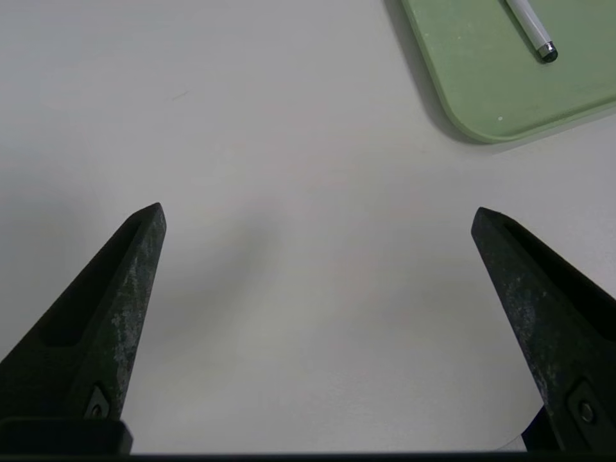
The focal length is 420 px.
**Question:** How far does the spot at pixel (70, 260) lie from the point of view of this shot? Tell me briefly.
**Answer:** Close to 23.6 centimeters.

**Question:** Guess how far the spot at pixel (573, 217) is from the lens. Tell me briefly.
**Answer:** Roughly 25.7 centimeters.

**Question:** Give the depth of the spot at pixel (51, 263) relative to the camera. Tell me briefly.
**Answer:** Somewhere near 23.6 centimeters.

**Question:** Distance of the spot at pixel (21, 163) from the lens? Tell me briefly.
**Answer:** About 24.0 centimeters from the camera.

**Question:** At what distance from the camera does the spot at pixel (11, 205) appear? Tell me briefly.
**Answer:** Depth: 23.8 centimeters.

**Question:** What's the distance to the spot at pixel (167, 217) from the camera position? Tell me briefly.
**Answer:** Around 24.2 centimeters.

**Question:** Estimate the distance from the camera to the spot at pixel (13, 65). Tell me briefly.
**Answer:** About 24.6 centimeters.

